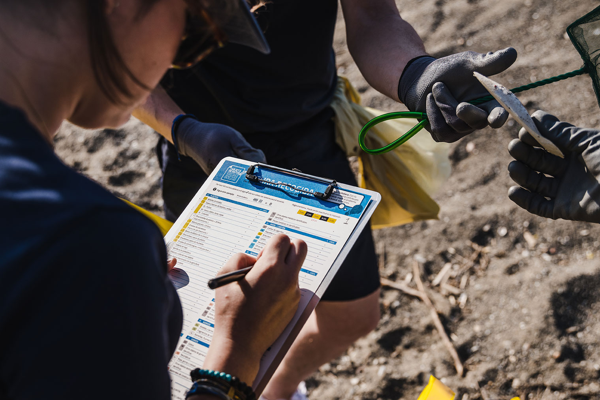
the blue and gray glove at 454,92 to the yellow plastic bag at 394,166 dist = 10.0 in
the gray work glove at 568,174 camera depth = 31.0 in
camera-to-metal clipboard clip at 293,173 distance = 32.9 in
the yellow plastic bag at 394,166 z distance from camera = 42.6 in
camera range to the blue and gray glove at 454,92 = 33.1 in
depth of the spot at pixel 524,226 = 54.5 in
